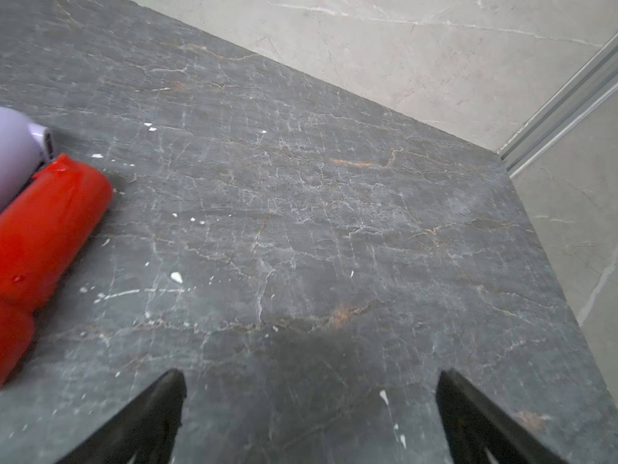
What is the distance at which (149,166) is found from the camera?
0.731 feet

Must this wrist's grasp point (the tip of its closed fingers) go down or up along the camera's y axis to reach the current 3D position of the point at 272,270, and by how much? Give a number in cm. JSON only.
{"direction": "up", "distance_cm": 2.3}

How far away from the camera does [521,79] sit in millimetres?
364

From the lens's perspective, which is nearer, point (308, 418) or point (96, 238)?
point (308, 418)

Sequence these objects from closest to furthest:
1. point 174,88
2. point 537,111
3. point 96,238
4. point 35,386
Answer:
point 35,386 < point 96,238 < point 174,88 < point 537,111

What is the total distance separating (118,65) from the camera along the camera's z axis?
0.28 meters

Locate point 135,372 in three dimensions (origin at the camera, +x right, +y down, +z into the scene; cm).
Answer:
(-9.7, 7.4, 14.8)

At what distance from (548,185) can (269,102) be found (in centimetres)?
43.3

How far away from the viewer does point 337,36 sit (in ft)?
1.18

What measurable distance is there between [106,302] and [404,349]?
205 millimetres

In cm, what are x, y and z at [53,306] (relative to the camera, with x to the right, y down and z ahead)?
(-14.8, 4.0, 15.4)

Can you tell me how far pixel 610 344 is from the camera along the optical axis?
0.29 meters

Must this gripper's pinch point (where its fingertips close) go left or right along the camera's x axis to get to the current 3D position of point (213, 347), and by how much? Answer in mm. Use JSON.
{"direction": "left", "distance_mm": 63}

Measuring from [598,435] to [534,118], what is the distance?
0.39m

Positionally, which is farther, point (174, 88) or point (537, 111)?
point (537, 111)

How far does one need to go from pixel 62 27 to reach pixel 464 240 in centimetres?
49.1

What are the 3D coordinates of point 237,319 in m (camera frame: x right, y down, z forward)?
(-0.048, 0.055, 0.177)

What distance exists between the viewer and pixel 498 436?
0.07 metres

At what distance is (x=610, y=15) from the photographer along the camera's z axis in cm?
30.3

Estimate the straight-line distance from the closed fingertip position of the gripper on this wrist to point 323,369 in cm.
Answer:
8.8

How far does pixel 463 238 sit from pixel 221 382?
0.892ft

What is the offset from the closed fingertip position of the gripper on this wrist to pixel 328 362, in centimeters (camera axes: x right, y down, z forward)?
(1.0, 3.3, 8.3)

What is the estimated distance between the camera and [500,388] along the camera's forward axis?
203 mm

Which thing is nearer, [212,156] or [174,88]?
[212,156]

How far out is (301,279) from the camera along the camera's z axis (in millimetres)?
206

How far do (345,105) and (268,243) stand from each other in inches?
9.72

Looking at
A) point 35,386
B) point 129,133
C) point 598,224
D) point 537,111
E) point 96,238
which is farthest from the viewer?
point 537,111
